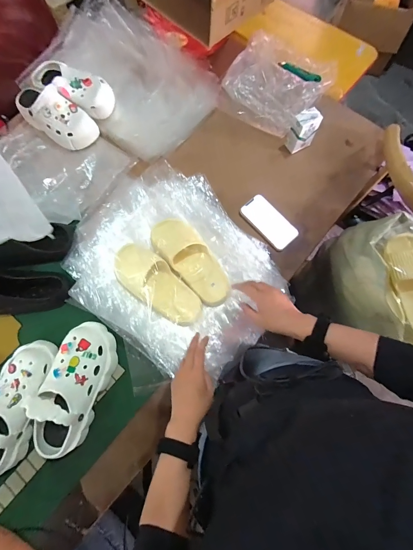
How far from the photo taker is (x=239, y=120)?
816mm

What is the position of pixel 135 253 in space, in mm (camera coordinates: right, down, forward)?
(-168, -51, 654)

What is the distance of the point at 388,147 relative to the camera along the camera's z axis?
28.44 inches

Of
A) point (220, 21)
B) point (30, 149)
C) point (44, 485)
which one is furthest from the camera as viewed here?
point (30, 149)

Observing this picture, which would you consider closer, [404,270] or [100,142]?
[404,270]

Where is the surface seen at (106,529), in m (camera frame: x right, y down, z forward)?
(-0.246, 0.630, 0.687)

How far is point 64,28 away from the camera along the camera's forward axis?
2.860 feet

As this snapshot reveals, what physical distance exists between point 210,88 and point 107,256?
582 millimetres

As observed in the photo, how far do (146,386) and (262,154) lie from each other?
0.708m

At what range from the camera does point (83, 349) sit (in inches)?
23.50

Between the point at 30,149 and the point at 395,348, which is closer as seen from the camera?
the point at 395,348

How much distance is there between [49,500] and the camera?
1.896ft

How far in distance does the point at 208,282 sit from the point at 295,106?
60.0cm

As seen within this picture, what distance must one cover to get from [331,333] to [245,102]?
2.395 ft

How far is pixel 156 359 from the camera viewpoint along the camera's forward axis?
62.8 centimetres

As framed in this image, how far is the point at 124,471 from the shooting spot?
0.607m

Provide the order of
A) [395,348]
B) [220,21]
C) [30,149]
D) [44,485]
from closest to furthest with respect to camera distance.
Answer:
1. [395,348]
2. [44,485]
3. [220,21]
4. [30,149]

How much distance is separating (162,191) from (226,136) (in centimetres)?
29.0

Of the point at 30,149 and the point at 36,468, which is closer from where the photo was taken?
the point at 36,468

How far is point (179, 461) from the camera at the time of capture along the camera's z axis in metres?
0.406

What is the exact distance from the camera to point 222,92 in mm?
832

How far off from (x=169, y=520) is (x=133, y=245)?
0.524 meters

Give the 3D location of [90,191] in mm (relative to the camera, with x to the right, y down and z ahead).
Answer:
(-331, -239, 790)
